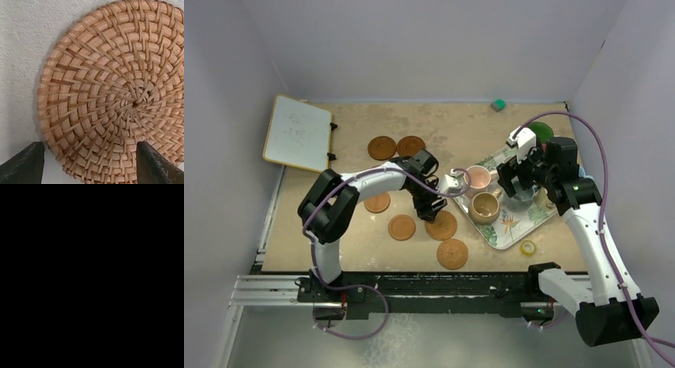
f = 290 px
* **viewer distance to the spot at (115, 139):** 15.8 centimeters
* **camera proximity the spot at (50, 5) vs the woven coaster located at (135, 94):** the spot at (50, 5)
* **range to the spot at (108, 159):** 16.1 centimeters
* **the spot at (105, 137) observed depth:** 15.6 centimeters
